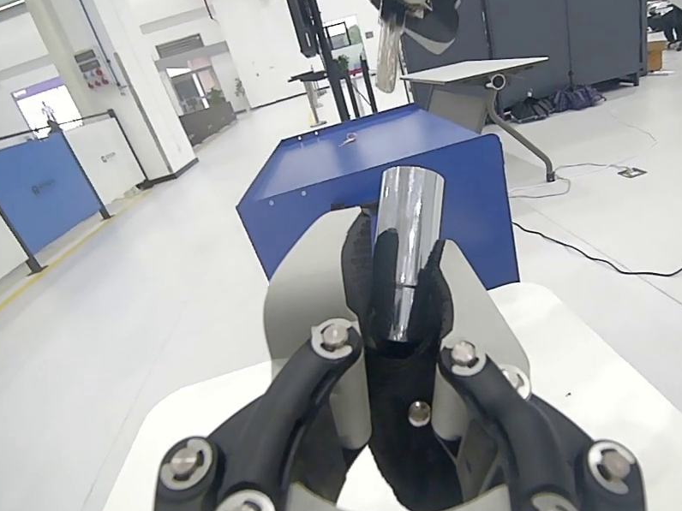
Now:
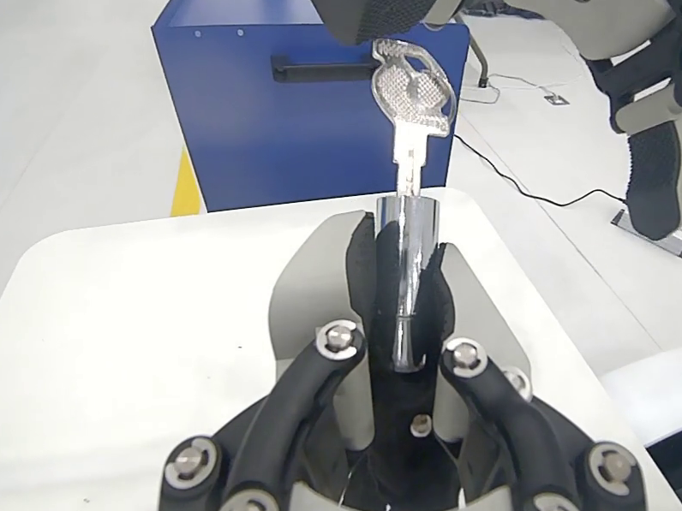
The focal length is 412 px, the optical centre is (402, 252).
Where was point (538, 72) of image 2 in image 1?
[605, 152]
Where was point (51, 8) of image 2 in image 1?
[182, 210]
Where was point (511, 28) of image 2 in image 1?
[567, 123]
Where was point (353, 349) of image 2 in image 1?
moved
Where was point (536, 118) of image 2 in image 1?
[615, 195]
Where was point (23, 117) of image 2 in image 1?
[163, 300]
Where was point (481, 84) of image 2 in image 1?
[549, 179]
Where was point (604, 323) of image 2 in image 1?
out of view
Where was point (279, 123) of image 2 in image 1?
hidden
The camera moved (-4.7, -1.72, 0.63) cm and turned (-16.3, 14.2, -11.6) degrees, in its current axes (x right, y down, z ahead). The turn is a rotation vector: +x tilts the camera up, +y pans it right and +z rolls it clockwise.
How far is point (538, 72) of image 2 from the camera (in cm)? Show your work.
In image 1: (605, 152)
Lens distortion: small
Corrected for the turn = (605, 152) rotated by (16.3, -14.2, 11.6) degrees = (530, 67)
Disparity in x = 530 - 538 = -8 px, too small to triangulate
Depth ≈ 278.3 cm
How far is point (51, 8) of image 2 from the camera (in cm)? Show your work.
In image 1: (182, 210)
Lens distortion: too large to triangulate
Depth ≈ 310.4 cm
